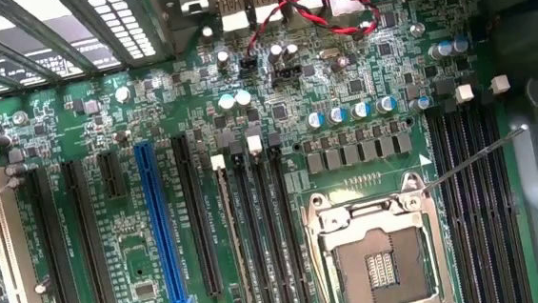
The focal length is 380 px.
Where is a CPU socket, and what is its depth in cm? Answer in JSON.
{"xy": [378, 252], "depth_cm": 21.4}
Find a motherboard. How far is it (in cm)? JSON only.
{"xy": [153, 203], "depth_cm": 20.3}
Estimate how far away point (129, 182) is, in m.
0.21
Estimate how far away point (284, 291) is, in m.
0.21
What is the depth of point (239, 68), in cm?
21.0
